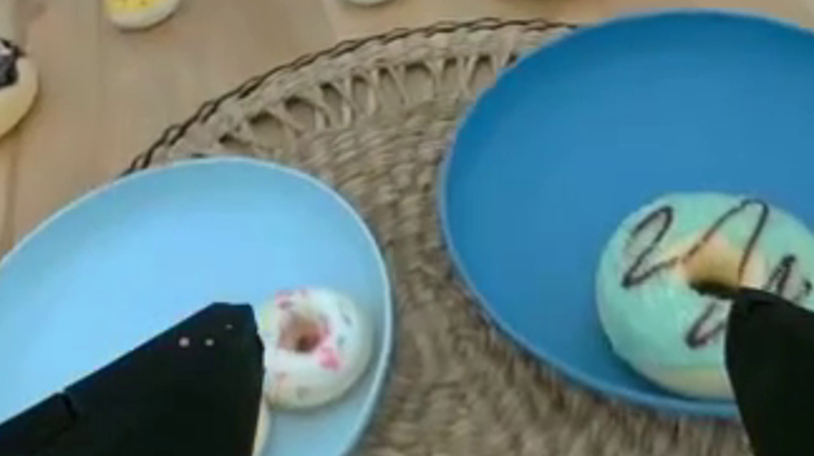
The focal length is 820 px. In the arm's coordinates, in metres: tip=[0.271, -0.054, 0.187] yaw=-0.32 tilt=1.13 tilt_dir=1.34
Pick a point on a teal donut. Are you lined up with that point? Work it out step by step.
Teal donut: pixel (709, 290)
Where the gripper would land if lowered vertically: below the image
Gap right in the image: about 0.061 m
Gap up in the image: about 0.101 m
Image right, in the arm's axes = (cos(yaw), sin(yaw)) = (cos(-0.32), sin(-0.32)) = (0.949, -0.315)
Image up, in the arm's axes = (-sin(yaw), cos(yaw)) = (0.315, 0.949)
Move = gap right * image right + gap up * image up = 0.061 * (0.949, -0.315) + 0.101 * (0.315, 0.949) = (0.090, 0.077) m
Target = tip + move = (0.271, -0.054) + (0.090, 0.077) = (0.361, 0.023) m
Length of the move = sqrt(0.090^2 + 0.077^2) = 0.118 m
Lined up (within 0.02 m)? 0.118 >= 0.02, so no
